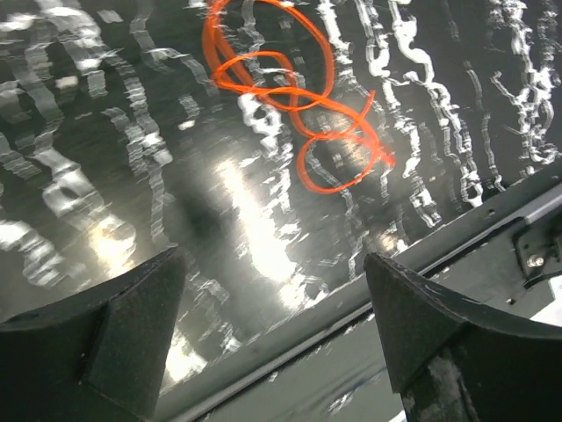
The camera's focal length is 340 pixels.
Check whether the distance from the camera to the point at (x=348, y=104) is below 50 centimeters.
yes

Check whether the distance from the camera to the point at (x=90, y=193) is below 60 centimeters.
yes

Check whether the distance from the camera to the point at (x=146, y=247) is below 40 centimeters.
yes

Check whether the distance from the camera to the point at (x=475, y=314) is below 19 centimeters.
yes

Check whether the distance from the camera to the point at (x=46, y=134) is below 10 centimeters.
no

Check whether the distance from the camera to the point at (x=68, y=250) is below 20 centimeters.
no

